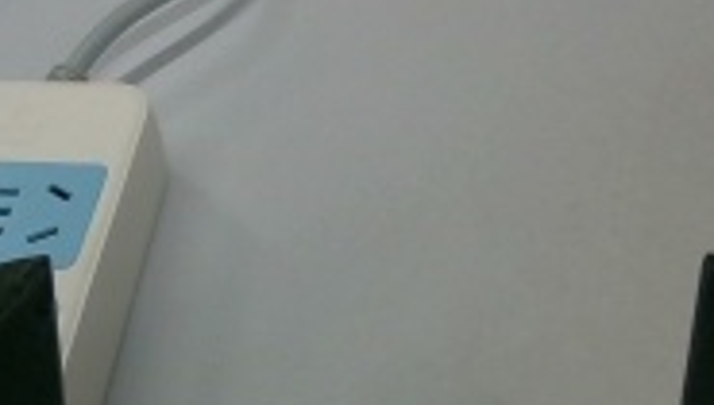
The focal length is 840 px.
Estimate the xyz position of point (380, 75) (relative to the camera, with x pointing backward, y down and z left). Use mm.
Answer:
(-281, -42, -7)

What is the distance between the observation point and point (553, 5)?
30.6 centimetres

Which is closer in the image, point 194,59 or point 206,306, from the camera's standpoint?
point 206,306

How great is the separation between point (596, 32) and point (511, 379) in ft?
0.47

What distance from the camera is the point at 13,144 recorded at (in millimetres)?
217

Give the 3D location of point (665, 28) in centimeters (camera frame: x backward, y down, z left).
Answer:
(-29.6, -5.9, -10.5)

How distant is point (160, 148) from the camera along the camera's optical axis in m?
0.24

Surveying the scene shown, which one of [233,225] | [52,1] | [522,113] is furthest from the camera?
[52,1]

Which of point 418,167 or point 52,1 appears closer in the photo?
point 418,167

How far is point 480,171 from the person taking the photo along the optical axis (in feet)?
0.82

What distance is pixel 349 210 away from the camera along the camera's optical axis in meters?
0.24

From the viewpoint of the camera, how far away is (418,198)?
0.800 ft

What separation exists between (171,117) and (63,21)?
0.07m

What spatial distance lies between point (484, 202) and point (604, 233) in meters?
0.03

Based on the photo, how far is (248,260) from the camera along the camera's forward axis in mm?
229

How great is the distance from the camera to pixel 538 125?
0.26 metres

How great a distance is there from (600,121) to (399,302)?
0.09m
